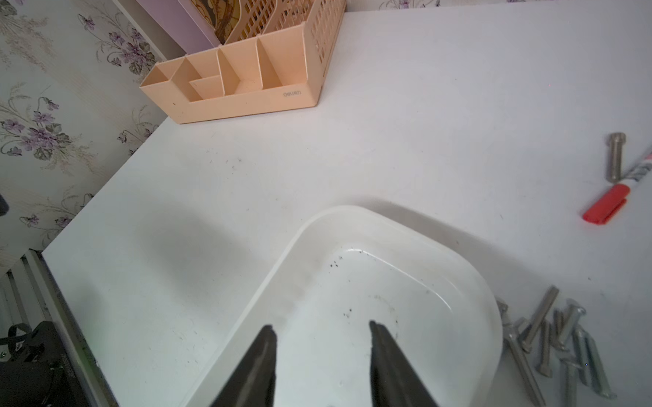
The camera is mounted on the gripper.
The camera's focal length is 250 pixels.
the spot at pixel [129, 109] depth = 22.0 in
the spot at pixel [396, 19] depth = 17.8 in
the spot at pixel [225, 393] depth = 3.1 in
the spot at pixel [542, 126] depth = 10.8 in
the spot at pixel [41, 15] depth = 16.7 in
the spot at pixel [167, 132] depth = 20.5 in
